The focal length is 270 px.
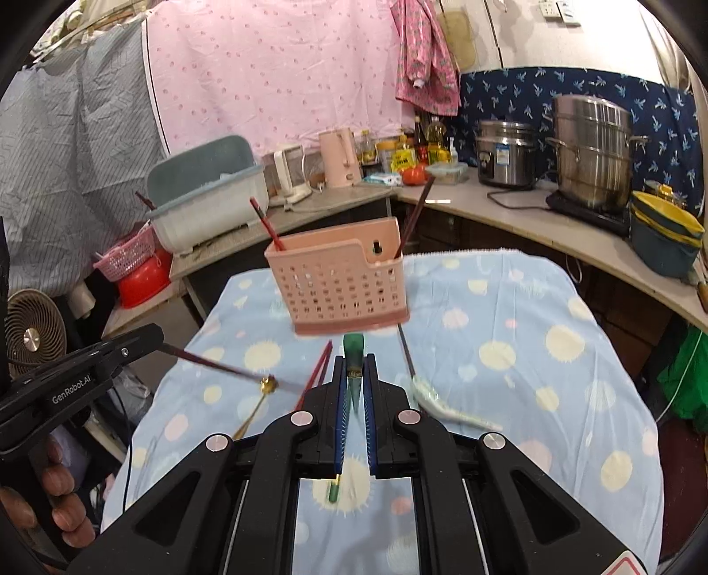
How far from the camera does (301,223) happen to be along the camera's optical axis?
0.772m

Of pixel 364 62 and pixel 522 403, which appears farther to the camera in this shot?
pixel 364 62

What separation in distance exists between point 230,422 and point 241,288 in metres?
0.343

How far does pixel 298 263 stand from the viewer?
1.183ft

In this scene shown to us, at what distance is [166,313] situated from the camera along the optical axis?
2.281ft

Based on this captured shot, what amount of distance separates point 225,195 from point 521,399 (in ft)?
2.762

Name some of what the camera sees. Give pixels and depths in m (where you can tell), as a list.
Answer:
- green chopstick [352, 354]
- gold spoon [267, 384]: 0.346 m
- white soup spoon [436, 404]: 0.268 m

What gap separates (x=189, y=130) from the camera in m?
0.740

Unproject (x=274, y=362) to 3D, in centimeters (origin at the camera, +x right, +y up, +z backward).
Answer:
(-12.2, -9.7, -38.9)

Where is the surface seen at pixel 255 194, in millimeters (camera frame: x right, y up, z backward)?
(-308, 319, -765)

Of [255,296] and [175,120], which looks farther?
[175,120]

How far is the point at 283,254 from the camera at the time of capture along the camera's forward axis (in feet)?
1.148

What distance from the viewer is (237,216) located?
30.32 inches

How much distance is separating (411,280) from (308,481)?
35.7 cm

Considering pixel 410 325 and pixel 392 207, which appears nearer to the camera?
pixel 410 325

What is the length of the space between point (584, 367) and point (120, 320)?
114.0cm

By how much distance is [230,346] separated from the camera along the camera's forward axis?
0.434 meters

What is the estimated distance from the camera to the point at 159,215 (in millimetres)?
618
